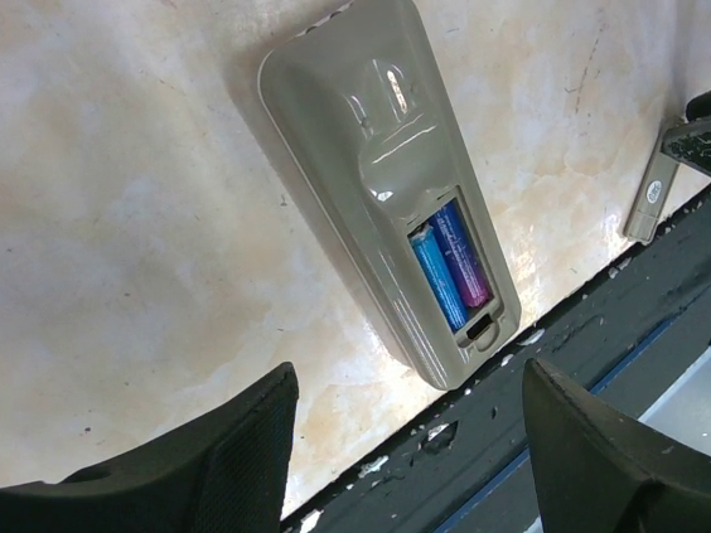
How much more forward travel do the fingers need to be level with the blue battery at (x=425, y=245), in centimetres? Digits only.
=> 4.2
